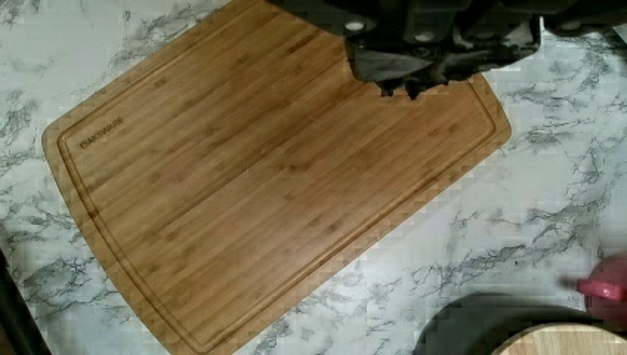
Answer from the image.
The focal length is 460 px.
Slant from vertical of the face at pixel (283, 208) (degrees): 88 degrees
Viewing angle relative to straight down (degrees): 11 degrees
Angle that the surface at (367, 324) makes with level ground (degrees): 0 degrees
